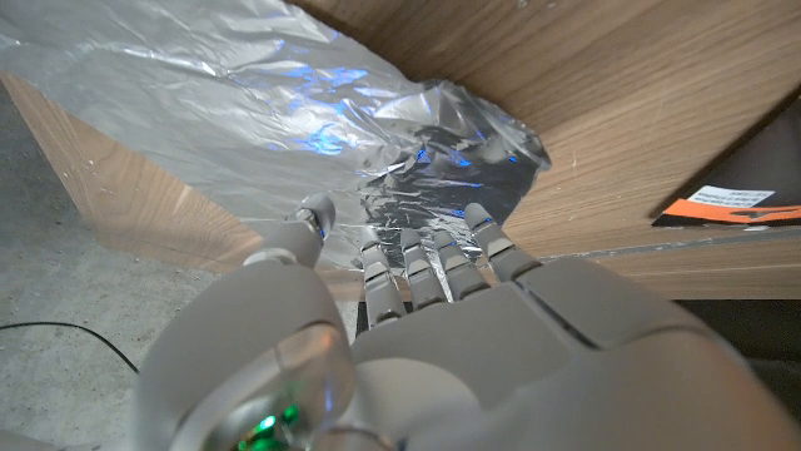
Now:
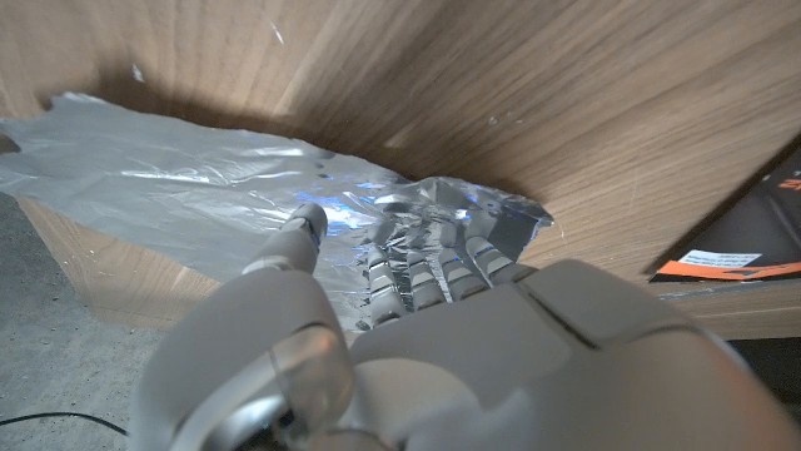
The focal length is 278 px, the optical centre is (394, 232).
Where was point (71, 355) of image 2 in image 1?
[80, 277]
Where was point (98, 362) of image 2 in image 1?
[106, 286]
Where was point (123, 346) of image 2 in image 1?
[128, 273]
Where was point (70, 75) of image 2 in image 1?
out of view
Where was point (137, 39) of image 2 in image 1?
out of view
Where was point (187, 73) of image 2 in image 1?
out of view
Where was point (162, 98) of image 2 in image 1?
out of view
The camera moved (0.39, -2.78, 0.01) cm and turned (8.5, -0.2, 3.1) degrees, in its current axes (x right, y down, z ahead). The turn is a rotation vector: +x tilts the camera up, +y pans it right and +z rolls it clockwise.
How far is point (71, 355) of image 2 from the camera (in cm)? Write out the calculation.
In image 1: (80, 277)
Lens distortion: small, but non-square pixels can throw off triangulation
Depth by eye ≈ 75.6 cm
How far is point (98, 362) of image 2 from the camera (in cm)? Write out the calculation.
In image 1: (106, 286)
Lens distortion: small, but non-square pixels can throw off triangulation
Depth by eye ≈ 77.5 cm
